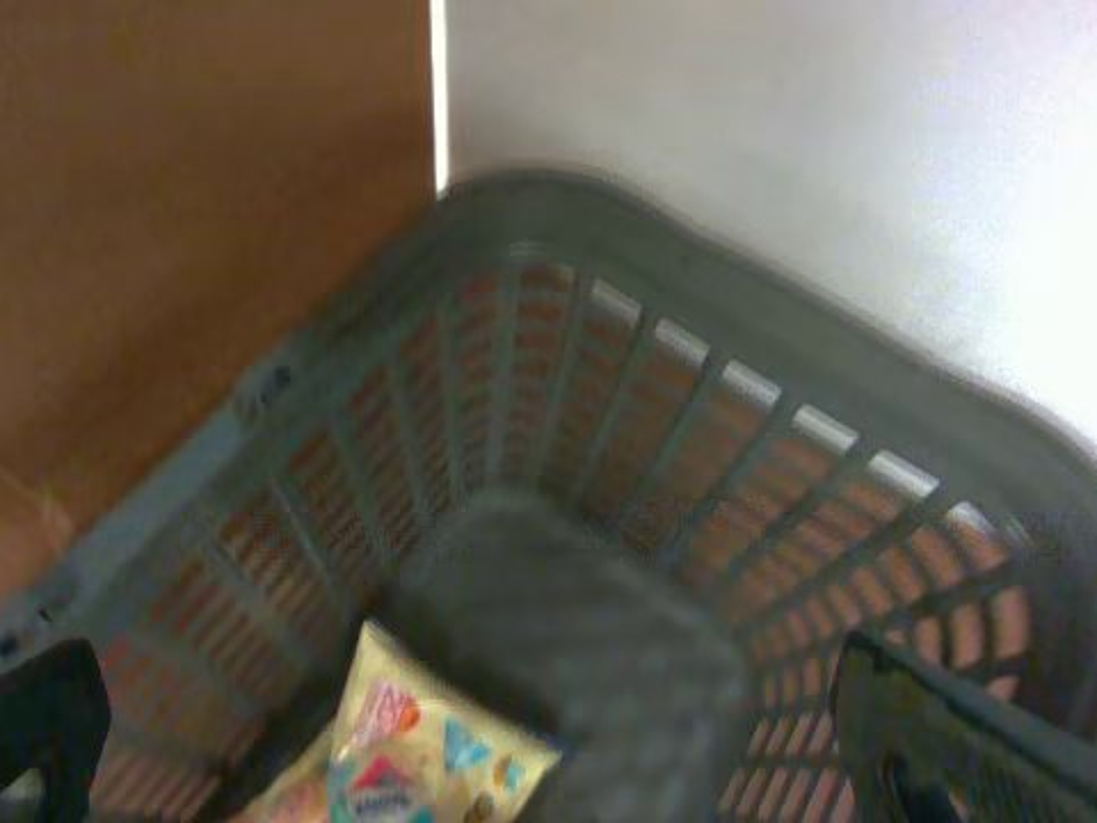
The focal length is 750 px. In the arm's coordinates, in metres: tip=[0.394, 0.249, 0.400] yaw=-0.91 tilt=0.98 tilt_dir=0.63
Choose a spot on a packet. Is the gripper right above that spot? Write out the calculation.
Packet: pixel (435, 762)
Going straight down, the gripper lands at: (448, 797)
Gap right in the picture ~ -0.007 m
Gap up in the picture ~ 0.017 m
Picture right, in the arm's axes = (cos(yaw), sin(yaw)) = (cos(-0.91), sin(-0.91)) = (0.614, -0.790)
Picture up, in the arm's axes = (-sin(yaw), cos(yaw)) = (0.790, 0.614)
Move = gap right * picture right + gap up * picture up = -0.007 * (0.614, -0.790) + 0.017 * (0.790, 0.614) = (0.009, 0.016) m
Goal = tip + move = (0.394, 0.249) + (0.009, 0.016) = (0.403, 0.265) m
Length of the move = sqrt(0.009**2 + 0.016**2) = 0.018 m
Lined up (within 0.02 m)? 0.018 < 0.02, so yes
